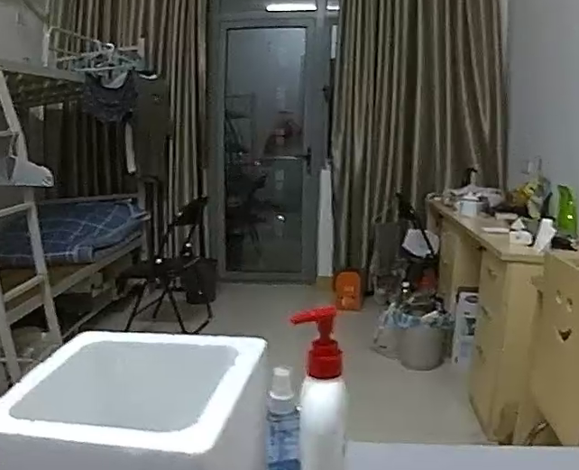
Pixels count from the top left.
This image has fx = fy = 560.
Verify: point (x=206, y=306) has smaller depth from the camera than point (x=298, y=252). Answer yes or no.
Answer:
yes
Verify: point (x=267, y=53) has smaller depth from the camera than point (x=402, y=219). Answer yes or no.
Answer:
no
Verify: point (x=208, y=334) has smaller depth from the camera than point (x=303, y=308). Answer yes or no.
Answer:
yes
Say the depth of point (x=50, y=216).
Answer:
11.7 feet
